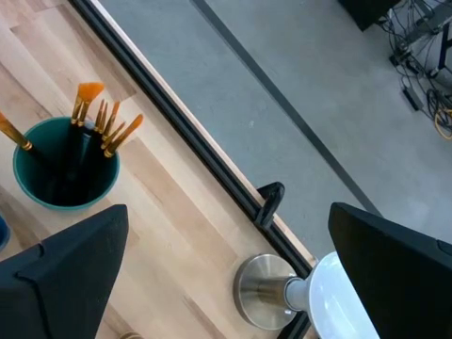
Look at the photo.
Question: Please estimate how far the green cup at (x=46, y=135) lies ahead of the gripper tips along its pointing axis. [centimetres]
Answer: 17.6 cm

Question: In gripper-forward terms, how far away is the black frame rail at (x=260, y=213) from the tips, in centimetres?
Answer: 30.8 cm

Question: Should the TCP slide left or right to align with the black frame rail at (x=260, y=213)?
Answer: Right

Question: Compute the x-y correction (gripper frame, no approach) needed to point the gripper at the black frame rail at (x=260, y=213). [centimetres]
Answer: Right: 6.6 cm, down: 16.9 cm

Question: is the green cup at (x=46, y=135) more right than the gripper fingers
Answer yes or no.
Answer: No

